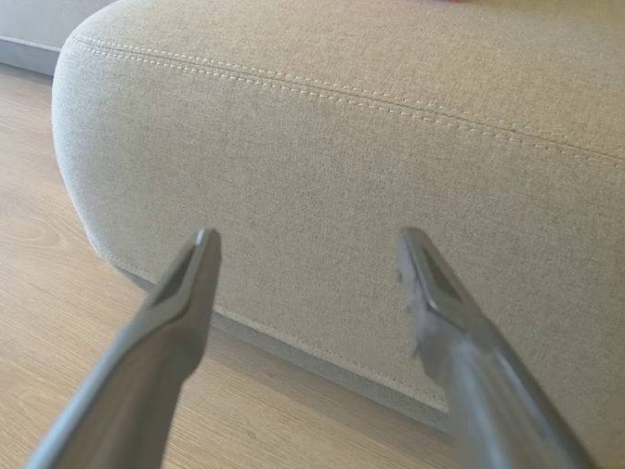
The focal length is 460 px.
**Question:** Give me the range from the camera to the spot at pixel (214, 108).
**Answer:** 0.309 meters

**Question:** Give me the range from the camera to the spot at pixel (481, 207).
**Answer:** 0.253 meters

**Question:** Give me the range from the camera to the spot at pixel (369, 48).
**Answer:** 0.284 meters

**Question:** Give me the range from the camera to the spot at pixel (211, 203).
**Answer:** 0.345 meters

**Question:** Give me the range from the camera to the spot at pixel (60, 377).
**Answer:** 0.509 meters

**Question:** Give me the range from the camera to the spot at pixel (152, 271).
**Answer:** 0.440 meters

